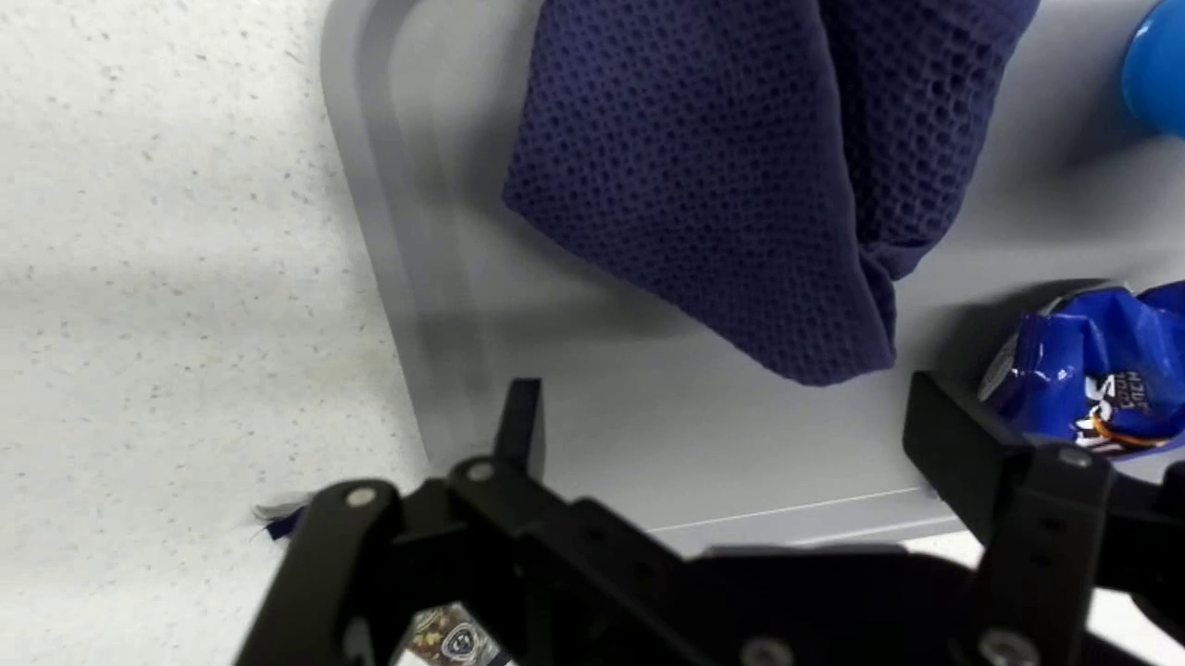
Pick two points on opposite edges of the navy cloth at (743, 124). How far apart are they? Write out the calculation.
Physical size: about 13.4 cm
Edge pixels: (534, 45), (958, 206)
Apparent size = sqrt((958 - 534)^2 + (206 - 45)^2) = 454 px
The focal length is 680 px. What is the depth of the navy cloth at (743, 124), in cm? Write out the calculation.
Depth = focal length * physical size / apparent size = 680 * 13.4 / 454 = 20.1 cm
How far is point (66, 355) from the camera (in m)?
0.281
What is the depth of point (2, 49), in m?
0.229
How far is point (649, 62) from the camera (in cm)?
20.6
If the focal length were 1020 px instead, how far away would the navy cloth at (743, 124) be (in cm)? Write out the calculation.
Depth = focal length * physical size / apparent size = 1020 * 13.4 / 454 = 30.1 cm
